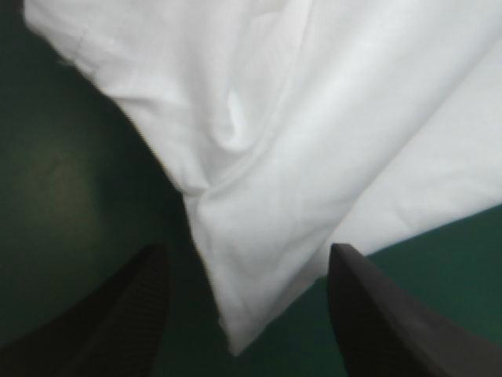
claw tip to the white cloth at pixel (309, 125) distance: 4.8 cm.
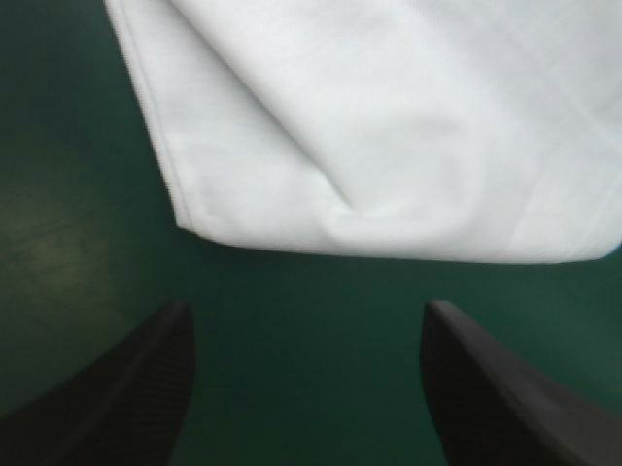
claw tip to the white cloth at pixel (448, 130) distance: 9.8 cm.
